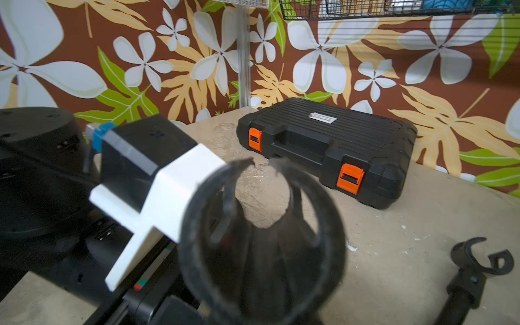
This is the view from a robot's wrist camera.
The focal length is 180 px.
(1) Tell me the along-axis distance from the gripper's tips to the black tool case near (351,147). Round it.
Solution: Approximately 26 centimetres.
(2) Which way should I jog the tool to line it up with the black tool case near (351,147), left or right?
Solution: That's right.
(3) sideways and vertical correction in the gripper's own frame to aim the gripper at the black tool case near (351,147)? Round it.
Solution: Move 17 centimetres right and 4 centimetres down.
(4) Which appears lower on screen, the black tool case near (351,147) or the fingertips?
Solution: The fingertips are lower in the shot.
